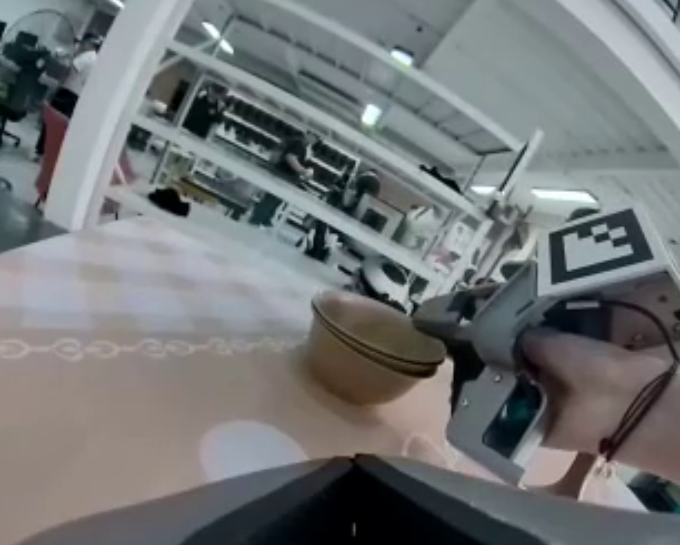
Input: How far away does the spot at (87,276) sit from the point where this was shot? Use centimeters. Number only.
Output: 22
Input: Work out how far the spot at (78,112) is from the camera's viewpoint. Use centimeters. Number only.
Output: 141
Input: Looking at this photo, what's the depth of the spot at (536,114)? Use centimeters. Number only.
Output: 291
